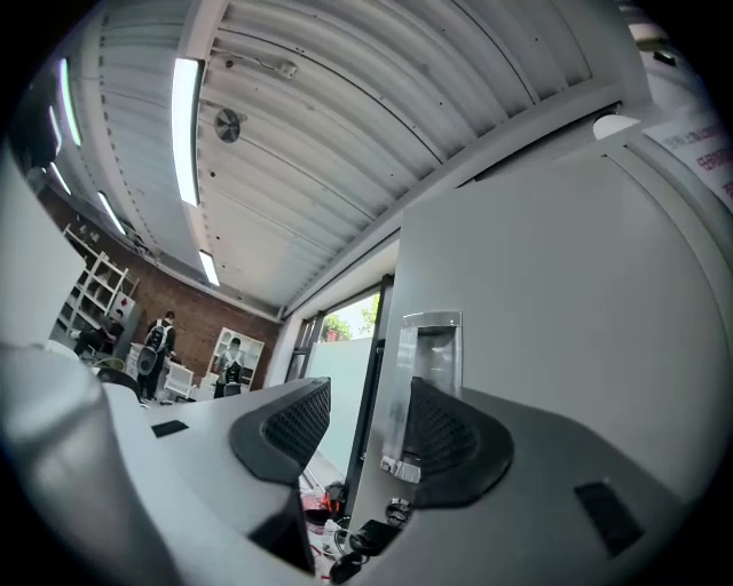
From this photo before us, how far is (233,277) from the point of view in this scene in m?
3.106

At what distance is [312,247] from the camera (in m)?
1.979

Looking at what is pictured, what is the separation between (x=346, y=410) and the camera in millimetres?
1412

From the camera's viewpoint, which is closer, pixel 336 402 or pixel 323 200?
pixel 323 200

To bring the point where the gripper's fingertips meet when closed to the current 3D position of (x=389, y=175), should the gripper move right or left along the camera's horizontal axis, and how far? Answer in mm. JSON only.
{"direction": "right", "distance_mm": 167}

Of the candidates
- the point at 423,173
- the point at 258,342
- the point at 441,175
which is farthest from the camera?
the point at 258,342

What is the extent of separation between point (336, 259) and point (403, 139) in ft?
4.588

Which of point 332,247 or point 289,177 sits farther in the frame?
point 332,247

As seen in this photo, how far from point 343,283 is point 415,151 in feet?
4.827

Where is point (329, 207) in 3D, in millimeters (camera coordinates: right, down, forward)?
(-347, -797, 1438)

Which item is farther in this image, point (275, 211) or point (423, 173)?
point (275, 211)

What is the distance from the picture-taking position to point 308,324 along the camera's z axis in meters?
3.381

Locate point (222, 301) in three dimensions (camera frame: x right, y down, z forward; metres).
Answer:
(-3.510, 0.126, 3.476)

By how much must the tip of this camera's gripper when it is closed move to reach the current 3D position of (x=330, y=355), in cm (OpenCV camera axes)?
(-46.4, 68.9, 198.0)

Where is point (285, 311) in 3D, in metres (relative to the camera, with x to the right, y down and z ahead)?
(-2.027, 0.384, 4.033)

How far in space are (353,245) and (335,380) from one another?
4.722 ft

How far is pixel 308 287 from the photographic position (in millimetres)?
2673

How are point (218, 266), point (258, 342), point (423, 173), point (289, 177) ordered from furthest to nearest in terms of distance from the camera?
1. point (258, 342)
2. point (218, 266)
3. point (289, 177)
4. point (423, 173)

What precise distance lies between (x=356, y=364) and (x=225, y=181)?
222.7 centimetres

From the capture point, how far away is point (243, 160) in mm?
1048

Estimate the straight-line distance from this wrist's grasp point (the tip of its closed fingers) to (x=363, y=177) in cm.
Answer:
140.4

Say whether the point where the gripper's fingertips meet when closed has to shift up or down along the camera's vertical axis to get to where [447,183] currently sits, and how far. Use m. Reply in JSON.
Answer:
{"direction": "up", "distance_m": 0.741}

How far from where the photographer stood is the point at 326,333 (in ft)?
8.070

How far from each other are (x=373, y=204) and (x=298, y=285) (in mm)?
2122

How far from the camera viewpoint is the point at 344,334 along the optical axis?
2029 millimetres

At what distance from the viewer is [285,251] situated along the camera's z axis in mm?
2121

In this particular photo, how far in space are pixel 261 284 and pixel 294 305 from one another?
797mm
